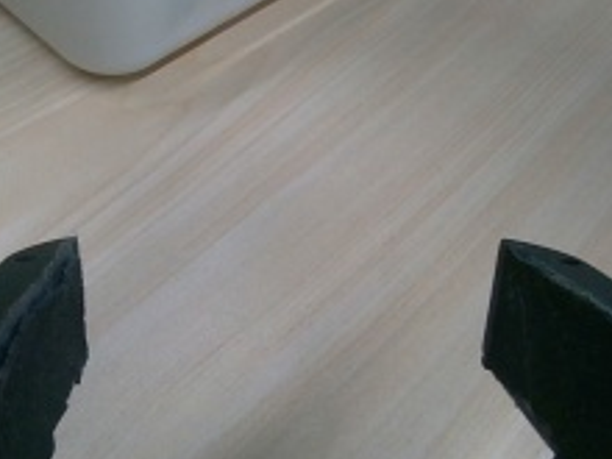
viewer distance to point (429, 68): 9.6 inches
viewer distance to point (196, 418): 6.0 inches
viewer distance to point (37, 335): 2.9 inches
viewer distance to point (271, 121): 8.5 inches
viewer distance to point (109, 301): 6.6 inches
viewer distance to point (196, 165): 7.8 inches
